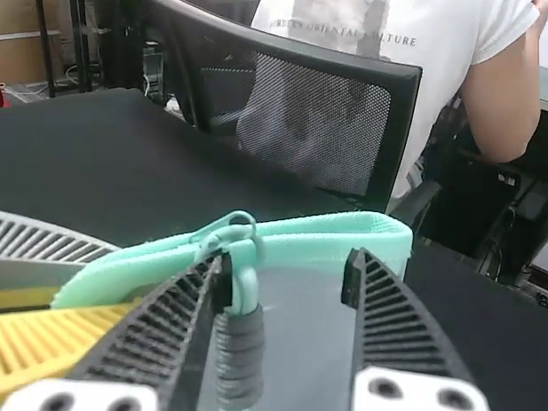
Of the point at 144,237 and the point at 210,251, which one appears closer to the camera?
the point at 210,251

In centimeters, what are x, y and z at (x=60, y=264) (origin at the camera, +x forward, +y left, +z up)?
(12.5, 6.6, -1.8)

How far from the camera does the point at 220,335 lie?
138mm

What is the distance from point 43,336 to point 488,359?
14.50 inches

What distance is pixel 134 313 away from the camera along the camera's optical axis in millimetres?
93

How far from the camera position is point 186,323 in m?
0.093

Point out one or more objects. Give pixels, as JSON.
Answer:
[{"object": "pouch", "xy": [314, 237]}, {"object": "black mesh-back chair", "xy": [324, 117]}]

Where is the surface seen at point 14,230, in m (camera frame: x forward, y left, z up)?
(0.126, 0.082, -0.008)

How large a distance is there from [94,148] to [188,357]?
0.515 metres

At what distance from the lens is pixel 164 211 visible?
0.453 metres

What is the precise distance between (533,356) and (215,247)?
371 mm

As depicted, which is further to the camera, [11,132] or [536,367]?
[11,132]

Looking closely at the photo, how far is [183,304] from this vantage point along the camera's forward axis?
0.100 metres

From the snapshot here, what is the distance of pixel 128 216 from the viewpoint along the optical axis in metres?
0.437

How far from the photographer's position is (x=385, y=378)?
0.077 m

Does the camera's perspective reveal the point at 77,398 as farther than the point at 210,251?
No

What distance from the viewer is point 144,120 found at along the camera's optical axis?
0.624 meters

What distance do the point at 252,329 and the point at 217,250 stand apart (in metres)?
0.032
